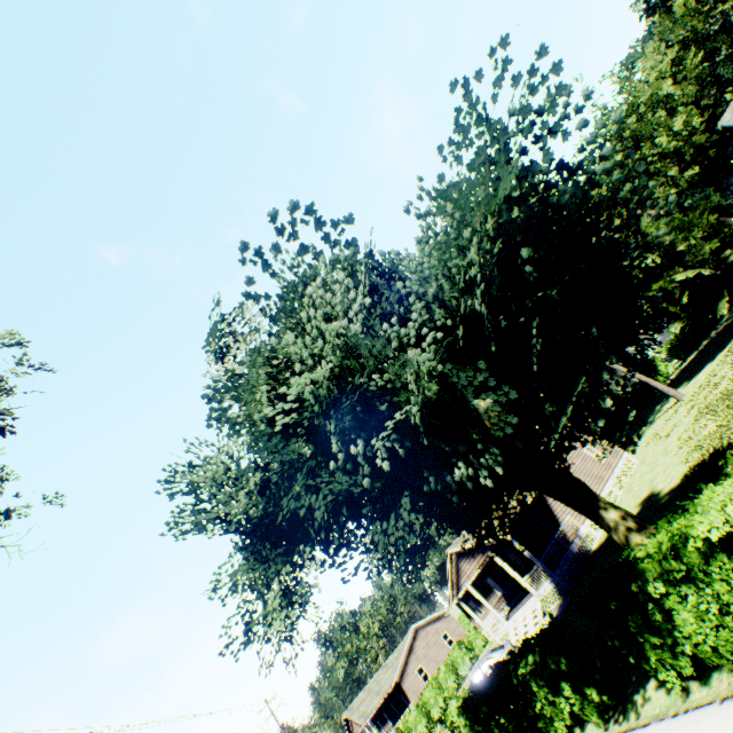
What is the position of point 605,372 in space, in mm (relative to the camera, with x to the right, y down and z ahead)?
(4513, 119, 6926)

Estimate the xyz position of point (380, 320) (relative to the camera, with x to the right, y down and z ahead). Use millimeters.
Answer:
(334, -1084, 8562)

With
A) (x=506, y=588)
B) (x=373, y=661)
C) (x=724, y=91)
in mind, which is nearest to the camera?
(x=506, y=588)

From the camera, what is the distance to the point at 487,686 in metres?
12.1

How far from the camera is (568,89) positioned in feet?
17.4

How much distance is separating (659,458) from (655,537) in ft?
68.8

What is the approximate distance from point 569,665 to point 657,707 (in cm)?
202

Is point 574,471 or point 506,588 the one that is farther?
point 506,588

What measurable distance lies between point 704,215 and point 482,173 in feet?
113

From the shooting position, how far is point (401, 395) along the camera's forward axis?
5.78 m

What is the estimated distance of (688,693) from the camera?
7262 millimetres

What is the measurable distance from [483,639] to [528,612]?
1862 centimetres

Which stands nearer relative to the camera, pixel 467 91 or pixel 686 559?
pixel 467 91

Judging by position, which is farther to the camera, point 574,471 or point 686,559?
point 574,471

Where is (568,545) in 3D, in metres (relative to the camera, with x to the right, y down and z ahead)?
(13.63, 12.09, 24.72)

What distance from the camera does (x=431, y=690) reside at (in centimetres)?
3306

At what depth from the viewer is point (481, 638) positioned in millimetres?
36844

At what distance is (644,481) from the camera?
2309cm

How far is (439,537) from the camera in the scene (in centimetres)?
913

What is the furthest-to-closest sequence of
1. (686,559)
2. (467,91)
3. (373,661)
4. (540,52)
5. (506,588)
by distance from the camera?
(373,661) > (506,588) > (686,559) > (467,91) > (540,52)

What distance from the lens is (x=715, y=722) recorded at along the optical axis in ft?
20.0

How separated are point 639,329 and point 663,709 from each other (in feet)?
25.3

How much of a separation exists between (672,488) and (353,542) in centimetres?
1673
